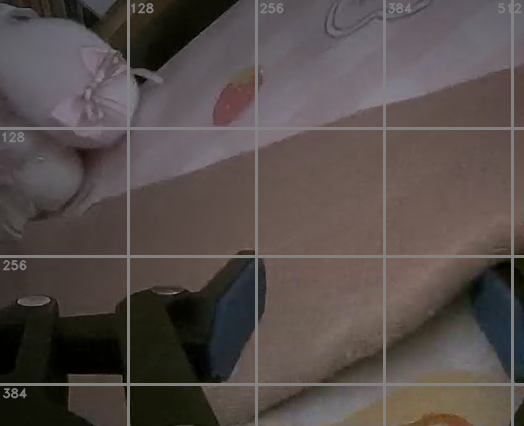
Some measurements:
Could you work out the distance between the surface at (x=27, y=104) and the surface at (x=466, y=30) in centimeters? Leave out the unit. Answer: 27.9
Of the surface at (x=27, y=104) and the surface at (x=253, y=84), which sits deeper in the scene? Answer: surface at (x=27, y=104)
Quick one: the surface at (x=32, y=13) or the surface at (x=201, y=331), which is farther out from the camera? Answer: surface at (x=32, y=13)
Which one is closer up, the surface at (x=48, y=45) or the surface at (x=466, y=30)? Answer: surface at (x=466, y=30)
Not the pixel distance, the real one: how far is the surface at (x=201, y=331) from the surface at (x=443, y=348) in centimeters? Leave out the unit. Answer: 8.0
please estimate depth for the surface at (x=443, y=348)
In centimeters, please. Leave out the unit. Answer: 15.2
